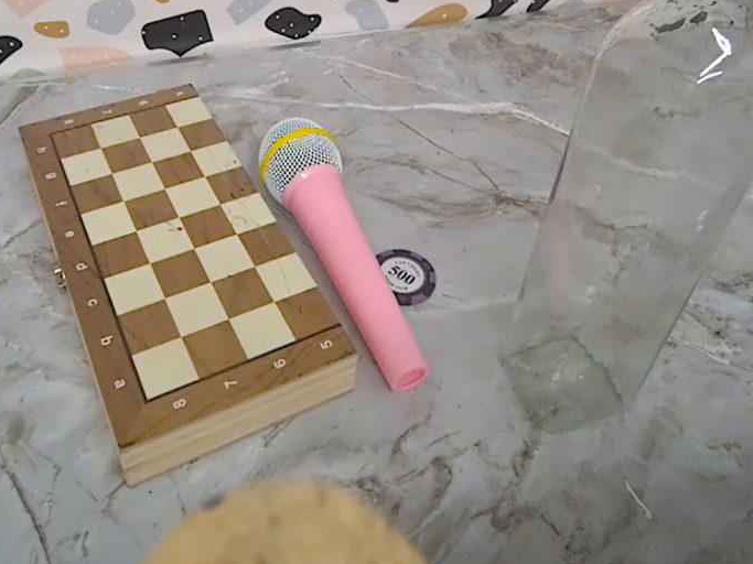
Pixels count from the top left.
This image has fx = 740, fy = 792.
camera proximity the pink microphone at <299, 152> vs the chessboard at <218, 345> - The chessboard.
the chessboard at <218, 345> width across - 11.7 cm.
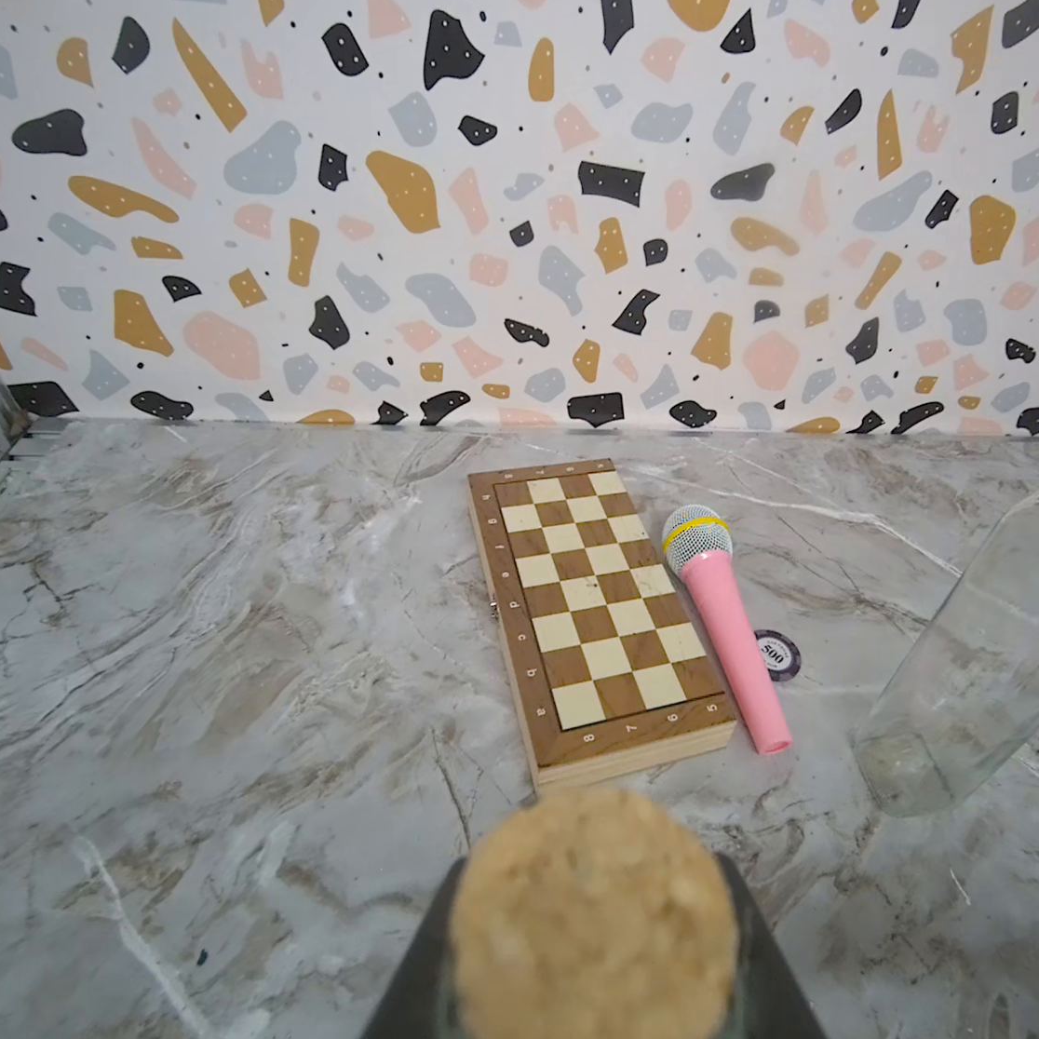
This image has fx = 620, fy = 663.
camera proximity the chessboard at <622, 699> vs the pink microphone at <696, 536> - The chessboard.
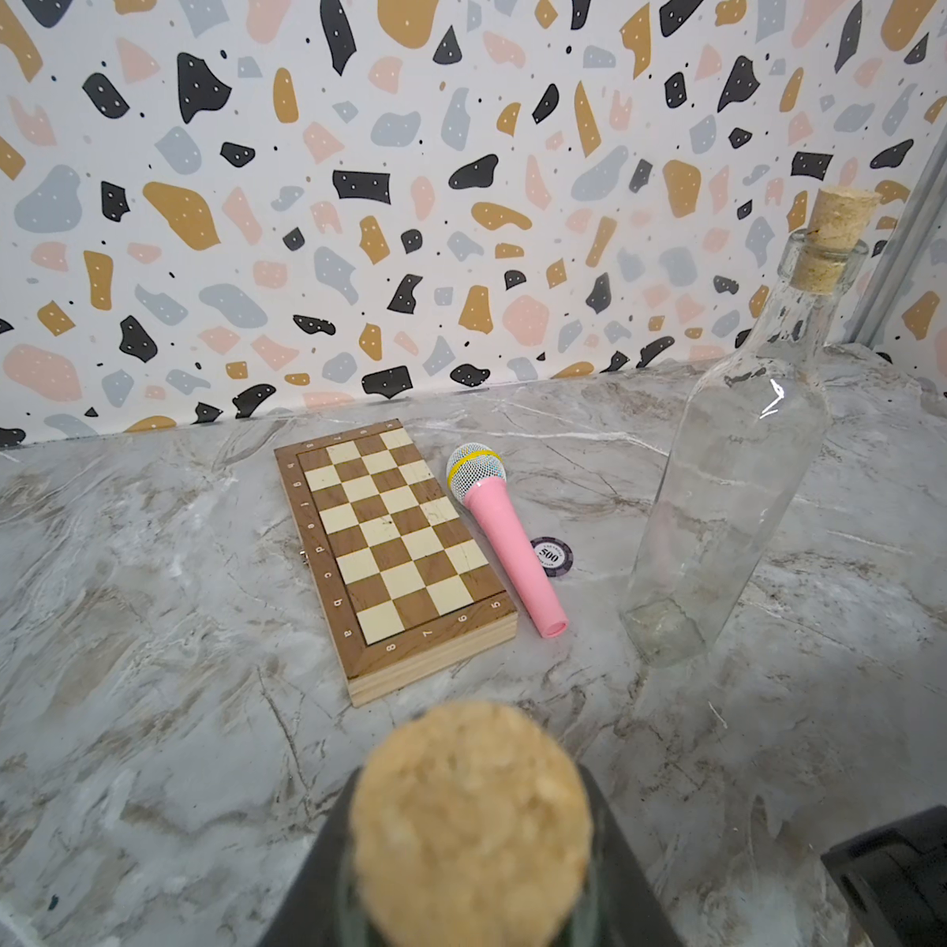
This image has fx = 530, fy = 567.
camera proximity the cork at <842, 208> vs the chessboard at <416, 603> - The cork.
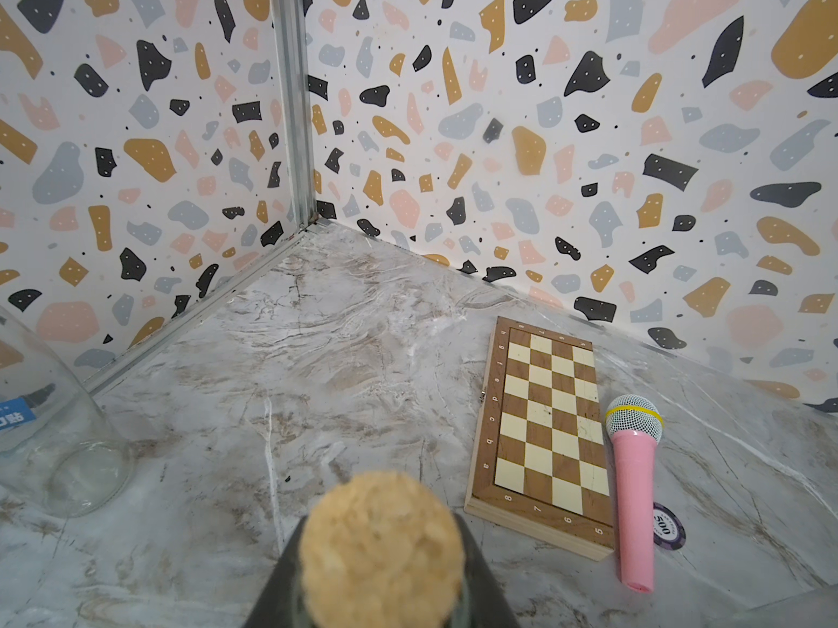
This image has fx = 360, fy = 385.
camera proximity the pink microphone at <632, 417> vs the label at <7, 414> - The label.
